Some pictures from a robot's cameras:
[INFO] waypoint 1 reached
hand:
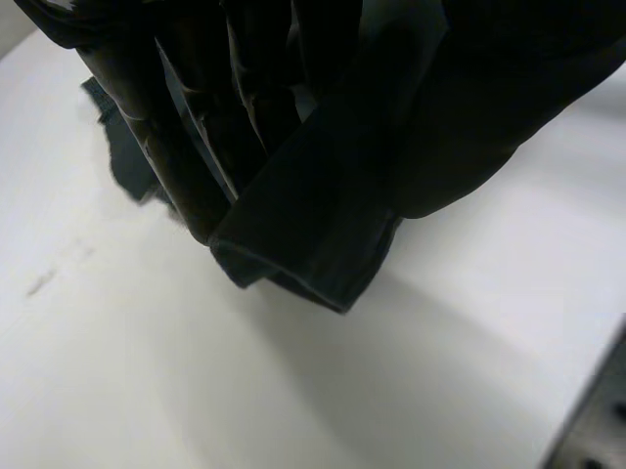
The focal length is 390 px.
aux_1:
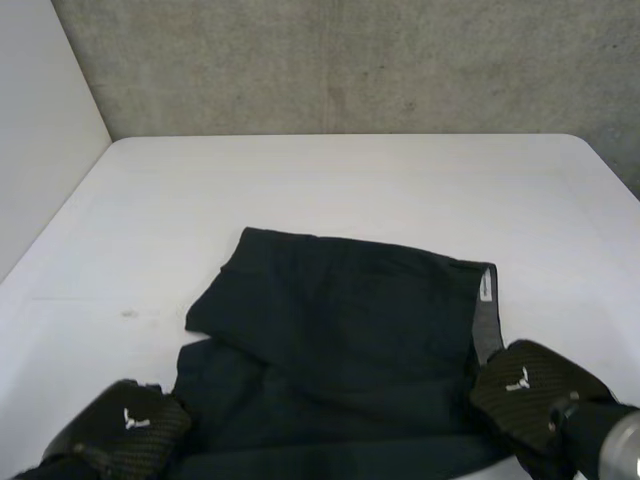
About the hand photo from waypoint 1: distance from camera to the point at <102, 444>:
0.217 m
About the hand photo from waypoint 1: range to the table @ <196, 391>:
0.216 m
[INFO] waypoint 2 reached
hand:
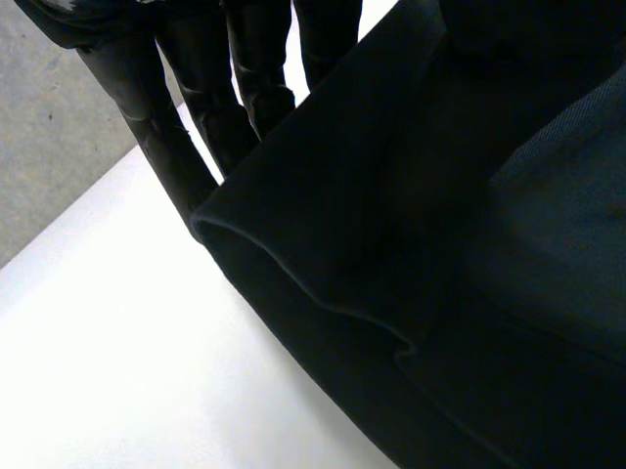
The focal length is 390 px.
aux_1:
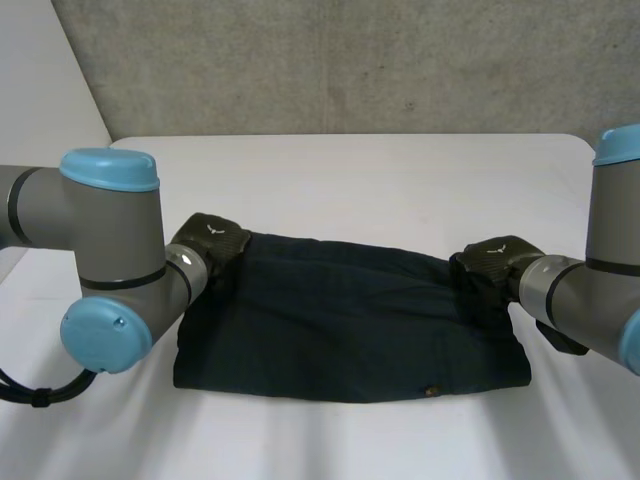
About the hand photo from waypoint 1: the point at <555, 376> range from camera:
0.167 m
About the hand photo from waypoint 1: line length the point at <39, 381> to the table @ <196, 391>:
0.123 m
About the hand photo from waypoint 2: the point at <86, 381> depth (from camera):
0.263 m
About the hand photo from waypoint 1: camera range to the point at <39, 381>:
0.254 m
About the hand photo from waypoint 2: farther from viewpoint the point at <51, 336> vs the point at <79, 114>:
The point at <79, 114>
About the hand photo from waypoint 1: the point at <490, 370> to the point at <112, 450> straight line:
0.206 m
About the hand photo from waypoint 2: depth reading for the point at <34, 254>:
0.503 m
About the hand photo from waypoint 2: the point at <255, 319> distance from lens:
0.223 m
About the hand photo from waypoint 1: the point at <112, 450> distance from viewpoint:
0.213 m
